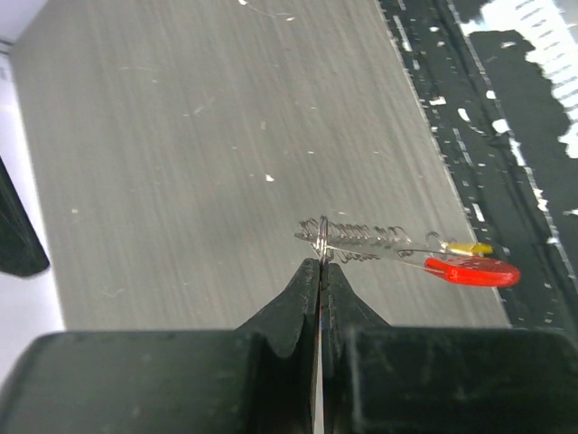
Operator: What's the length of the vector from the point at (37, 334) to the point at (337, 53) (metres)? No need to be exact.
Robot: The distance is about 0.68 metres.
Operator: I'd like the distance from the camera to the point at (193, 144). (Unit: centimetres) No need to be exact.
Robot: Looks like 54 centimetres.
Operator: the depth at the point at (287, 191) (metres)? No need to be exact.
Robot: Maybe 0.45 metres.
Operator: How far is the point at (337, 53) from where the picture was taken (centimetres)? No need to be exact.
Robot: I'd say 41 centimetres.
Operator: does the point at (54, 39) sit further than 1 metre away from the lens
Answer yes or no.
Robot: No
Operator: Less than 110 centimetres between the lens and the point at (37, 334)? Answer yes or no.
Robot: Yes
